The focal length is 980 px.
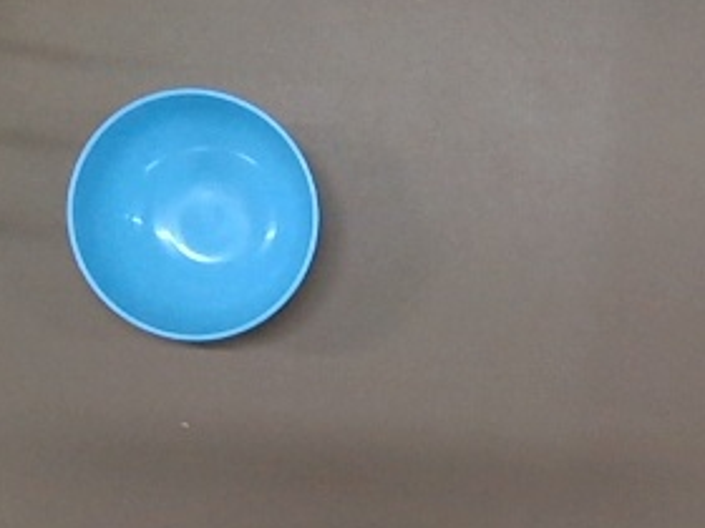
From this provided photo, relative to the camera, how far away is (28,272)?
1.939 feet

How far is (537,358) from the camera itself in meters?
0.574

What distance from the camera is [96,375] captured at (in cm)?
59.0

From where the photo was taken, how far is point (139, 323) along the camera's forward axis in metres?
0.544

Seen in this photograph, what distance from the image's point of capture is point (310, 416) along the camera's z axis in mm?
583

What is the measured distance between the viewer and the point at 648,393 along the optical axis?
571 mm

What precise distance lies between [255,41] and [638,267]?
25.9cm

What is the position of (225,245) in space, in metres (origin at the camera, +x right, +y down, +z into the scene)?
(-0.072, -0.010, 0.575)

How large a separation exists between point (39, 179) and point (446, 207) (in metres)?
0.238

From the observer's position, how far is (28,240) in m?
0.591

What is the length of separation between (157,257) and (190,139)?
70mm

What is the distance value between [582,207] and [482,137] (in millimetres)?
72

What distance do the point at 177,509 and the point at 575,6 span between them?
37.9 centimetres

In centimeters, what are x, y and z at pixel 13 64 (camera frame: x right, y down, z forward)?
(-19.3, -11.3, 59.0)

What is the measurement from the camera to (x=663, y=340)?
0.570 meters

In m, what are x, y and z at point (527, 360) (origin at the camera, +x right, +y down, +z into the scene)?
(0.105, 0.058, 0.575)

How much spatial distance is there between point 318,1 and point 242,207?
12.6 cm

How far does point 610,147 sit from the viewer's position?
0.570m
